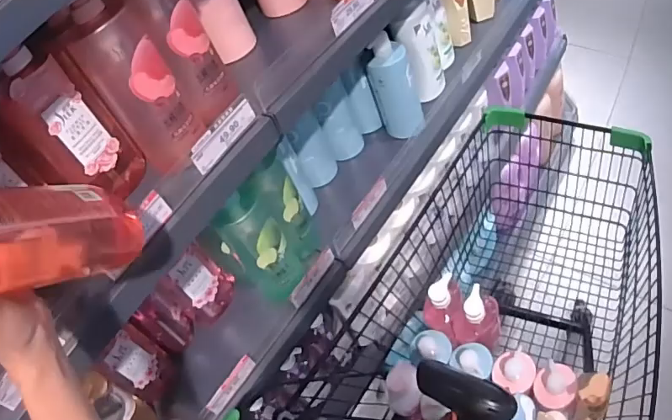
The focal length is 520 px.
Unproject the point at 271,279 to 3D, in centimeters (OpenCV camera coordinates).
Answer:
(-9.8, 10.6, 78.0)

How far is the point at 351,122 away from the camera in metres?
0.967

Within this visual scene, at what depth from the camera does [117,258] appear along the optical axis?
1.329 feet

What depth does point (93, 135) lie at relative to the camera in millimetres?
531

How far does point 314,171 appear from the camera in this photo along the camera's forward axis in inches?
37.00

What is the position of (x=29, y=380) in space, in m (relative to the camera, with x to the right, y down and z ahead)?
(-0.209, 0.115, 0.294)

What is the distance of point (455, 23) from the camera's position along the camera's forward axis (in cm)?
105.9

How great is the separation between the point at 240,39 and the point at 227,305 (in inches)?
17.56

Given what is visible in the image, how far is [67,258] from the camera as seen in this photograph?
0.366m

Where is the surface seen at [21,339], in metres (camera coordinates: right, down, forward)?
(-0.201, 0.081, 0.280)

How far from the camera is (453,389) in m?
0.437

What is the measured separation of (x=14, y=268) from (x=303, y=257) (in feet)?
1.961

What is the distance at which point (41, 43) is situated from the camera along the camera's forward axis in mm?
469

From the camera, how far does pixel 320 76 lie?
67.2 cm
